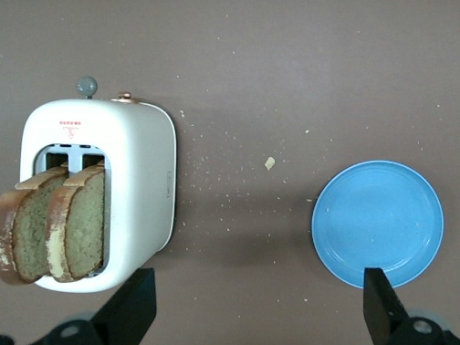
> Find the gripper displacement, left-right and up-down in the camera view, that aligns it with the toaster seen at (122,130). Answer in cm. Reply in plain English.
Lining the jaws up with the toaster seen at (122,130) requires a translation of 16.8 cm left and 5.4 cm up.
> What's the approach-axis offset to the toaster seen at (122,130) from the fingertips? Answer in cm. Reply in plain English.
To be level with the toaster seen at (122,130), the gripper must still advance 23.1 cm.
> How far must the arm move sideways so the gripper is aligned with the bread slice seen at (19,254)? Answer in cm. Reply in plain English.
Compared with the fingertips, the bread slice seen at (19,254) sits off to the side by 23.9 cm left.
> distance left right from fingers to the blue plate seen at (378,211)? Answer in cm. Reply in plain English.
I need to move sideways to line up with the blue plate seen at (378,211), and the move is 15.6 cm right.
> Guess how far the bread slice seen at (19,254) is from the lens. Answer in cm. Reply in plain English.
The bread slice seen at (19,254) is at a depth of 33.1 cm.
